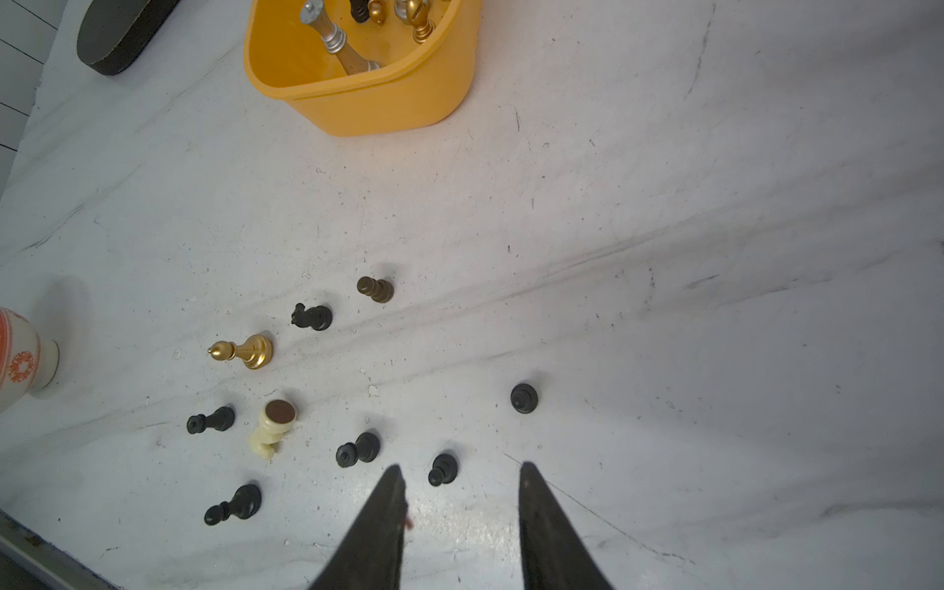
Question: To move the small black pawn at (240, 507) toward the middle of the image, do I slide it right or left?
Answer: Right

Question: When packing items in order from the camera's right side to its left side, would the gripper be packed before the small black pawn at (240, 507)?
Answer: Yes

